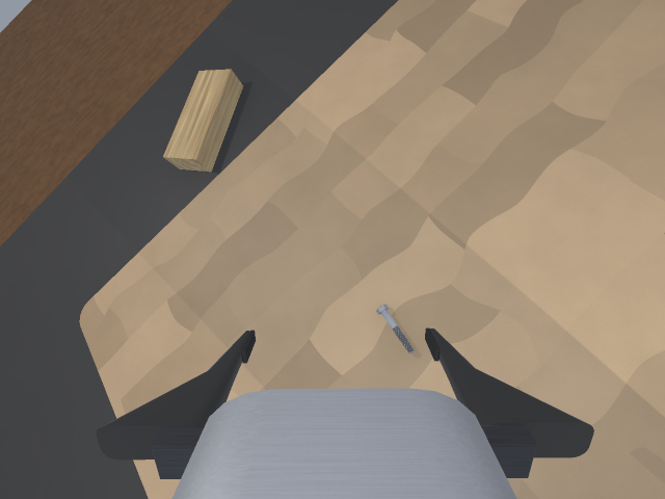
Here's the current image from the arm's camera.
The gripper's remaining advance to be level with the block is 229 mm.
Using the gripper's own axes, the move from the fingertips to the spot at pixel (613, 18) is 213 mm to the right, 163 mm up and 184 mm forward.
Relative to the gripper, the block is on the left.
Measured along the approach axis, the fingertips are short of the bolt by 78 mm.
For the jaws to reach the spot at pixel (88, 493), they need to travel 202 mm to the left, 197 mm down and 63 mm forward.
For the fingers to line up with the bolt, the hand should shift 40 mm to the right.
